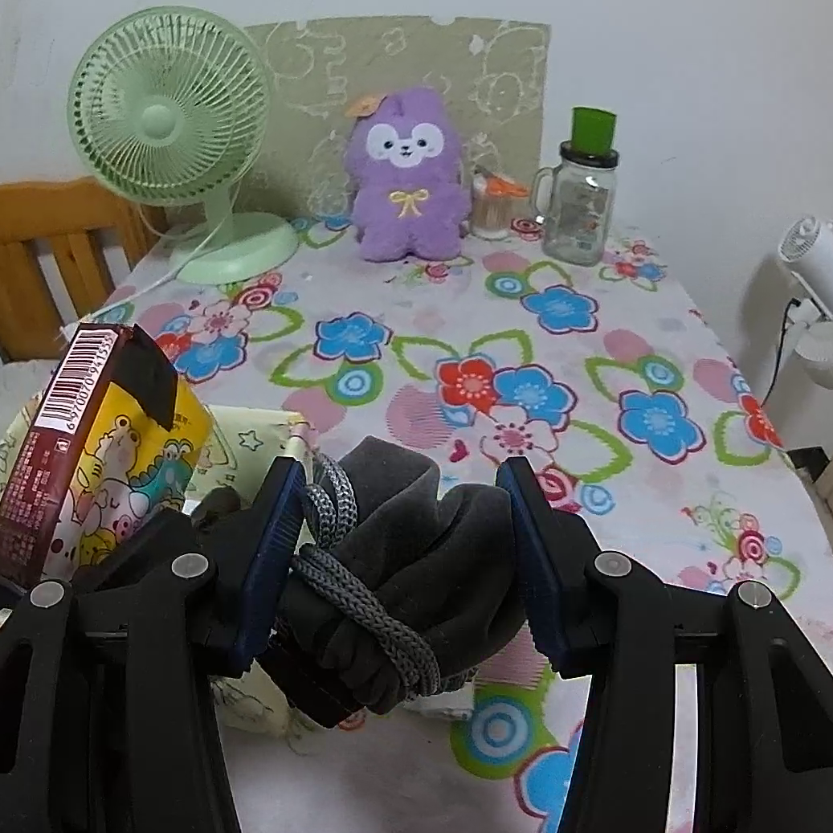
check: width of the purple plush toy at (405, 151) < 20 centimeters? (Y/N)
Y
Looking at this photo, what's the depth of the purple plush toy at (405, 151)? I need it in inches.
~21.5 inches
